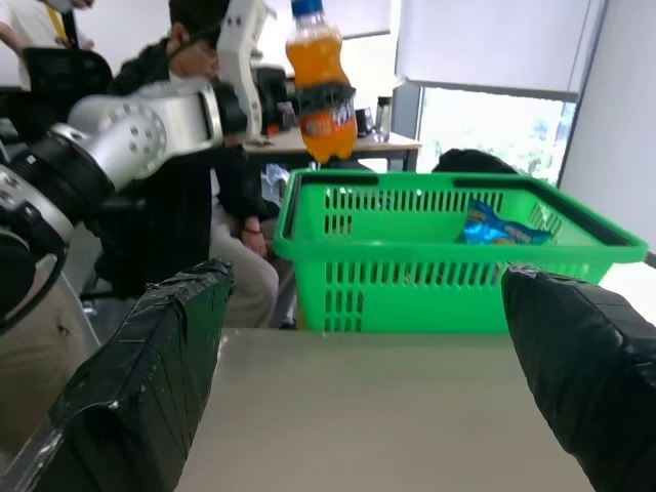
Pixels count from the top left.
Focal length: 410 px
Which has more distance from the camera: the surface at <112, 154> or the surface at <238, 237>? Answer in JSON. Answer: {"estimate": "surface at <238, 237>"}
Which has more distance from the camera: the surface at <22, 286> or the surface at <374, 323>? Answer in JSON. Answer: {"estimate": "surface at <374, 323>"}
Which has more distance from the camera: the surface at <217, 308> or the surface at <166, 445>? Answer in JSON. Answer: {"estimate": "surface at <217, 308>"}
